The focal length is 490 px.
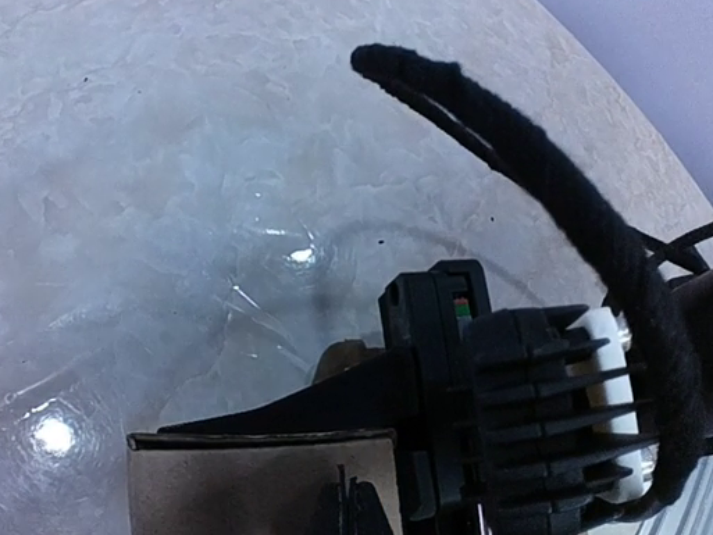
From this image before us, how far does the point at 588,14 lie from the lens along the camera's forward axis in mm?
511

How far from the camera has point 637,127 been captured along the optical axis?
17.78 inches

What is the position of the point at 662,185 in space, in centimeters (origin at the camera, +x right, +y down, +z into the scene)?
(30.7, -8.0, 42.2)

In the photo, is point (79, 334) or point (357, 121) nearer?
point (79, 334)

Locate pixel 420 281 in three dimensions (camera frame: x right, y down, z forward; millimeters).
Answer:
(19, 4, 142)

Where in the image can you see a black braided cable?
(548, 188)

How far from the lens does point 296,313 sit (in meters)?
0.22

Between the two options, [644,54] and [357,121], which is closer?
[357,121]

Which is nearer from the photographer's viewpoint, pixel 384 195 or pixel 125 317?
pixel 125 317

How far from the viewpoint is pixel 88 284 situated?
0.19 metres

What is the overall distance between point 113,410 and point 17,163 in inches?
5.02

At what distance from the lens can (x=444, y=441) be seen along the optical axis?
0.397 feet

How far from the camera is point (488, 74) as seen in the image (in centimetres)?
36.7

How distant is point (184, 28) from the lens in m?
0.27

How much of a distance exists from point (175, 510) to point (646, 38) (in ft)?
2.09

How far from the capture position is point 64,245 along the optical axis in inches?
7.49

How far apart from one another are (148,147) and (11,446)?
0.504ft

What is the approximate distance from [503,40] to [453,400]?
15.10 inches
